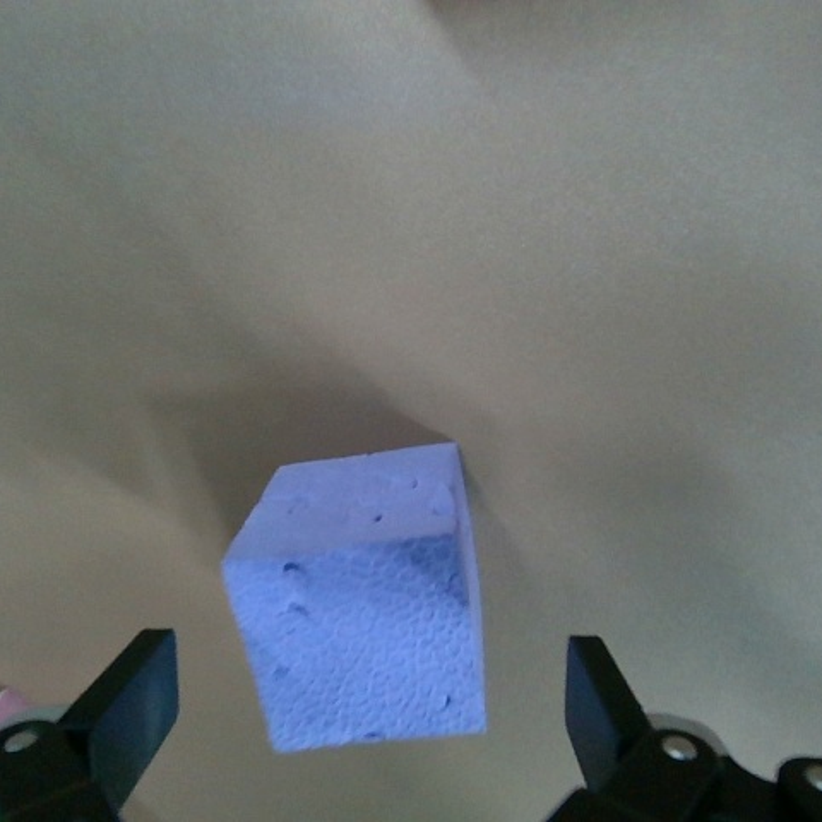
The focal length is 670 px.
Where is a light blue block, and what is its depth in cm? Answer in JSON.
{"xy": [350, 572], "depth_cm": 15.6}
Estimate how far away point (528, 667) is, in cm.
23.9
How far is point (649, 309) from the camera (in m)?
0.195
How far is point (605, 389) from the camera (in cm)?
20.4
